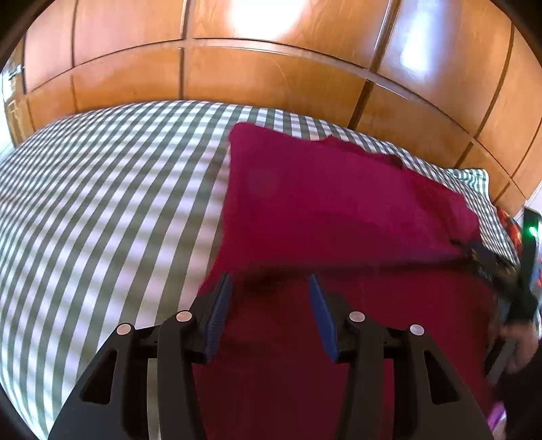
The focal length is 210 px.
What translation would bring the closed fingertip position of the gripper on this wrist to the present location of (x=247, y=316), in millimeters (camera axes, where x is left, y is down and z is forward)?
(16, 27, 2)

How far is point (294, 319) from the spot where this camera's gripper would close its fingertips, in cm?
3.6

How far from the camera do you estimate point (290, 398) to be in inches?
3.96

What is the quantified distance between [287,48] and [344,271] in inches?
16.17

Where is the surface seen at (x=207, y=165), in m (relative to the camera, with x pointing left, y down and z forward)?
(0.075, -0.073, 0.235)

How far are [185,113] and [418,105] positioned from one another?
0.512 meters

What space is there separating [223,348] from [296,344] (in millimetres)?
49

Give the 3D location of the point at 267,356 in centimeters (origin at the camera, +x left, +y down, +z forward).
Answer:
(0.2, 8.5, 11.8)

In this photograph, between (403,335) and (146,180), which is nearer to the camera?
(403,335)

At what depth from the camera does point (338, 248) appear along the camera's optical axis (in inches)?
6.86

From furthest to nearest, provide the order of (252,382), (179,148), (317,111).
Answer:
(317,111) > (179,148) > (252,382)

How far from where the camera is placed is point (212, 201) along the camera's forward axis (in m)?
0.201

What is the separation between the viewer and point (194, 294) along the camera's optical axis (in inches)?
5.59

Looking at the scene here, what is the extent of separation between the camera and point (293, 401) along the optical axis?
99 mm

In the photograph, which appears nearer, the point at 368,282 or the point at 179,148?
the point at 368,282

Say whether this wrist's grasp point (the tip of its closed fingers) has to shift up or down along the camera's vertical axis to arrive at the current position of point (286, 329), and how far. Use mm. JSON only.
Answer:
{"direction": "down", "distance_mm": 37}

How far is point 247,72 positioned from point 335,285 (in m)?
0.420

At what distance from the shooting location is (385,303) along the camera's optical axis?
0.152m

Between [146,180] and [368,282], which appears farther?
[146,180]

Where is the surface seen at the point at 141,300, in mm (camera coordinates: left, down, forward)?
(97, 57, 129)

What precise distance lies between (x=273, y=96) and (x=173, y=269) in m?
0.396

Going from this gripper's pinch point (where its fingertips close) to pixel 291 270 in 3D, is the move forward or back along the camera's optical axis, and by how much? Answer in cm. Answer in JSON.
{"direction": "forward", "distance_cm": 2.6}

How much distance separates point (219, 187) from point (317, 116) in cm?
32.3

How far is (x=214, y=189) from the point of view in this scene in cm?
21.2

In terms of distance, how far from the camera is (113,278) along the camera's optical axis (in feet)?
0.435

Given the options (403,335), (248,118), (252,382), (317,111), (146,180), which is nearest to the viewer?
(403,335)

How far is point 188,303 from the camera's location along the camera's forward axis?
137 millimetres
